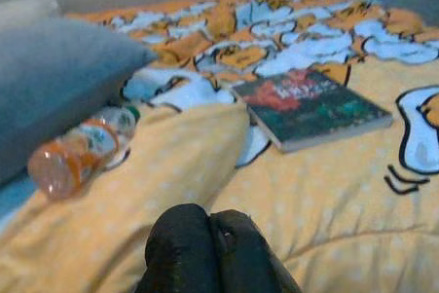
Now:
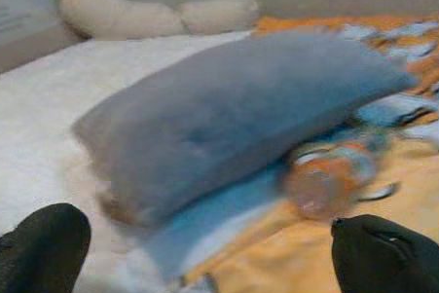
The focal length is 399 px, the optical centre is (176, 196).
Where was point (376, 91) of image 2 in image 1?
[122, 68]
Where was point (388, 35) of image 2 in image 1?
[172, 18]
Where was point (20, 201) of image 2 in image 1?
out of view
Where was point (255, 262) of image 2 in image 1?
[16, 254]
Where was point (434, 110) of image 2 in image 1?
[185, 78]
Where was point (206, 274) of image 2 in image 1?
out of view
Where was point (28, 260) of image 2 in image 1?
on the gripper
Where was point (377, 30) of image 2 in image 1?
[163, 15]
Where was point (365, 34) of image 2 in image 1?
[155, 19]
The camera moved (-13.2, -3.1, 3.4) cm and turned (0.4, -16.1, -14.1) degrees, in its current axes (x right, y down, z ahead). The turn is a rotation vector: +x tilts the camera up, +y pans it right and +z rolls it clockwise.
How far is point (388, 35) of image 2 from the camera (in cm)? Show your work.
Match in image 1: (172, 18)
Lens distortion: small
Without the rotation = (172, 18) rotated by (-0.4, 16.1, 14.1) degrees = (332, 31)
Shift in x = 332 - 388 = -56 px
Pixels from centre = 332 - 176 = 156 px
Depth = (focal length * move right - pixels from centre * move ahead) / shift = (399 * (-13.2) - 156 * 3.4) / (-56) = (-5266.8 - 530.4) / (-56) = -5797.2 / (-56) = 103.5 cm
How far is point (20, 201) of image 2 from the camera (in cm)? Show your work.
Match in image 1: out of view, so can't triangulate
Estimated depth ≈ 58.2 cm
